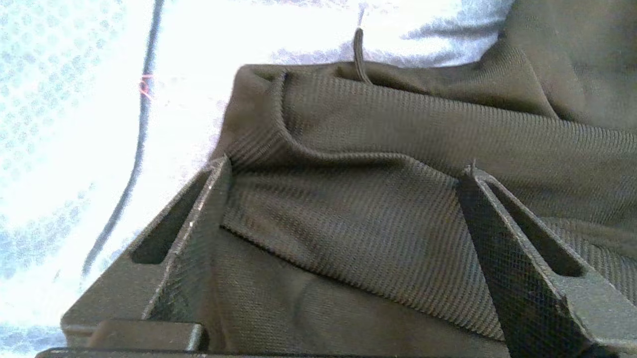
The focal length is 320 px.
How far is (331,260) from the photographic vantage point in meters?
0.160

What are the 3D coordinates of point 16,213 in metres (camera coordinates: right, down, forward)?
(-0.166, 0.017, 0.176)

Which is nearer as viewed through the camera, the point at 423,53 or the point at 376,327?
the point at 376,327

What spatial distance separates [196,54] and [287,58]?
0.186ft

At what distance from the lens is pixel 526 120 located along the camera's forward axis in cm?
17.5

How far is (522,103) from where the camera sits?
186mm

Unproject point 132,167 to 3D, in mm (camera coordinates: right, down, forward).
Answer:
(-106, -8, 183)

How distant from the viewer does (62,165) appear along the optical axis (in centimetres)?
18.0

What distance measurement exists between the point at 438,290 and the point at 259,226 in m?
0.092

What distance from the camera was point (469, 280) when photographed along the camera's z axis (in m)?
0.148

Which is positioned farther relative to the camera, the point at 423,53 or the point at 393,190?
the point at 423,53

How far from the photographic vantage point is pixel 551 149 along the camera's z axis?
17.8cm

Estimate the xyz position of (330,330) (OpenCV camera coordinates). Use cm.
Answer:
(0.6, 7.1, 15.4)

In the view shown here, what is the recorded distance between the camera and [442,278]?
0.152m

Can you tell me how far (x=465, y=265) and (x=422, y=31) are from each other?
16.6 centimetres

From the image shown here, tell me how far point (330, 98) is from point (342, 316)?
0.109 metres

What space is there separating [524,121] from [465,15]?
111 mm

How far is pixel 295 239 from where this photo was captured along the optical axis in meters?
0.163

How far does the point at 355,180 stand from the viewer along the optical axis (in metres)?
0.168

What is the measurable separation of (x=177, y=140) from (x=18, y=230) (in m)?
0.096
